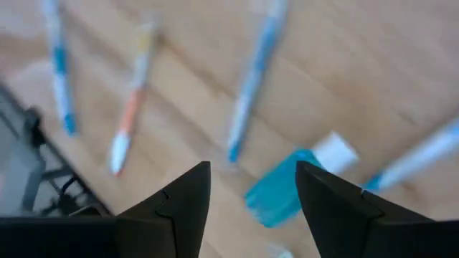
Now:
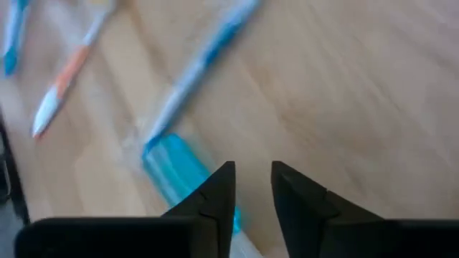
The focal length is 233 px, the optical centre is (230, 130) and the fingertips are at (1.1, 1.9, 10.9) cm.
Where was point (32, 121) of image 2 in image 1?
[109, 163]
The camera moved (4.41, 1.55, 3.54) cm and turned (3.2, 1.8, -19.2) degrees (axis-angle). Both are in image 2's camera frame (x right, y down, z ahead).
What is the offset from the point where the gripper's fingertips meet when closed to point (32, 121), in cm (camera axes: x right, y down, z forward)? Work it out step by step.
In image 1: (109, 163)
Lens distortion: small
Without the rotation = (109, 163) rotated by (-3.2, -1.8, 19.2) degrees = (93, 133)
Disparity in x = 93 - 32 = 61 px
Pixels from centre = 93 - 230 = -137 px
Depth = (focal length · move right - pixels from centre · move ahead) / disparity = (233 · 4.41 - (-137) · 3.54) / 61 = (1027.53 - (-484.98)) / 61 = 1512.51 / 61 = 24.8 cm
Right of the camera ≈ -21.4 cm
Down from the camera ≈ -1.0 cm
From the fingertips = (right, down, depth) - fingertips = (-21.4, -1.0, 24.8) - (1.1, 1.9, 10.9) = (-22.5, -2.9, 13.9) cm
Between the fingers? no
